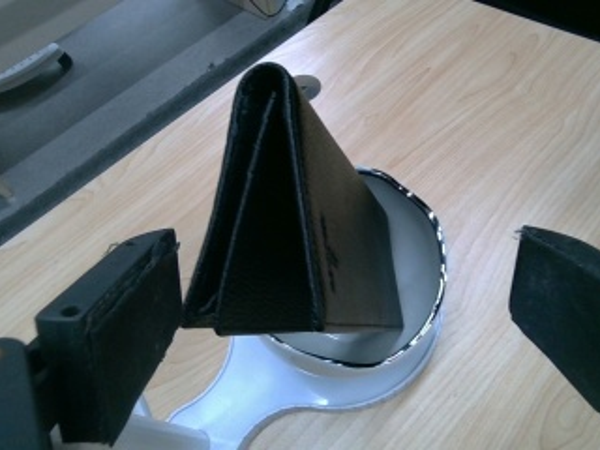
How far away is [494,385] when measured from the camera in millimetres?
279

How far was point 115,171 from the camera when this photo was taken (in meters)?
0.450

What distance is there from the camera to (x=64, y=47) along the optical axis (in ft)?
5.474

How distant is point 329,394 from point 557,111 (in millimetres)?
347

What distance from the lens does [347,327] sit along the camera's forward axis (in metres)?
0.143

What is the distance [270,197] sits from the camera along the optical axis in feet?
0.487

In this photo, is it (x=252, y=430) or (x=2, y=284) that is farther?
(x=2, y=284)

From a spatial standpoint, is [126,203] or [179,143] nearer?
[126,203]

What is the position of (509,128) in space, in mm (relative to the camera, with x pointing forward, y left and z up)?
(395, -205, 95)

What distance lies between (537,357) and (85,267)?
39.2 cm

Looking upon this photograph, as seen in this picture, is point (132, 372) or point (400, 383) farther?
point (400, 383)

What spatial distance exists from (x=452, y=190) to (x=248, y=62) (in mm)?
1299

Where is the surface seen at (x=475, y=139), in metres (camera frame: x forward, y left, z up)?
(0.395, -0.171, 0.083)

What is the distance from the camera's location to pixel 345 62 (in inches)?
19.11

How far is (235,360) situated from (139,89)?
1.387 m

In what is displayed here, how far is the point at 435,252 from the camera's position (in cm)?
25.6

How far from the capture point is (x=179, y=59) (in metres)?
1.505

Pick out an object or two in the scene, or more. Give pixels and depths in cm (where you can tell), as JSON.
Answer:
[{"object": "wallet", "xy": [282, 216], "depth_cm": 15.5}, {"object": "dish", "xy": [357, 381]}]
